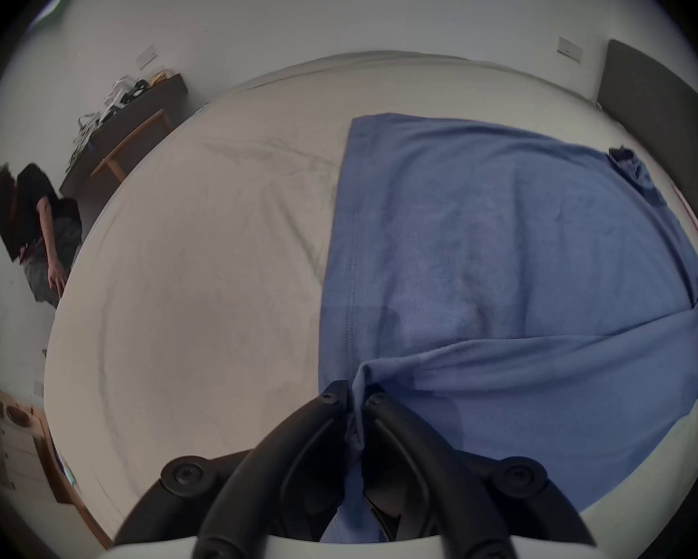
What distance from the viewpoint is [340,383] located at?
0.333 ft

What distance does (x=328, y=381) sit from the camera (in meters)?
0.117

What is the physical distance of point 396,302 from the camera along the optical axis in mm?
133

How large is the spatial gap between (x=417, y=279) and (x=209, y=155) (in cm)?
39.6

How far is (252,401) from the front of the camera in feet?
0.391

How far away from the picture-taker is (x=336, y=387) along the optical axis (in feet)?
0.323

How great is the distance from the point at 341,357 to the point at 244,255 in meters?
0.117

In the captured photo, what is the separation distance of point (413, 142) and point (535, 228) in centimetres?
16.1

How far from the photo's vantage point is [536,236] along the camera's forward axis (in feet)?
0.467

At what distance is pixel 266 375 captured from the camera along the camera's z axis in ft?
0.413

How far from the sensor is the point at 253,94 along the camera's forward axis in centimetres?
52.7

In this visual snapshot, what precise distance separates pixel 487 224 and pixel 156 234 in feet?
1.210

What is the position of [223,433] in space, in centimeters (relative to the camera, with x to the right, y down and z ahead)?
(-8.1, 9.8, 11.0)

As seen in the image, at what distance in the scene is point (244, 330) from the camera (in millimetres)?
143

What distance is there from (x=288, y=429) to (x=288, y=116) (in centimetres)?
43.9

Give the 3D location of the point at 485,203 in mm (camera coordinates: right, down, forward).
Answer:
(115, -65, 165)

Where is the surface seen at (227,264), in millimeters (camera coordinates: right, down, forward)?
(-103, -13, 175)

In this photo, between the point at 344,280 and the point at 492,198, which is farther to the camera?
the point at 492,198

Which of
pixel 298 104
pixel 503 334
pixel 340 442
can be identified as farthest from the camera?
pixel 298 104

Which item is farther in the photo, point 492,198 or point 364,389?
point 492,198

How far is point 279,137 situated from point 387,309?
296 mm

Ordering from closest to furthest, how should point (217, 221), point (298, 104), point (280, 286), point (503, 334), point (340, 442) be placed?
1. point (340, 442)
2. point (503, 334)
3. point (280, 286)
4. point (217, 221)
5. point (298, 104)

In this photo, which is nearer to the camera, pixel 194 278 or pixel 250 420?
pixel 250 420
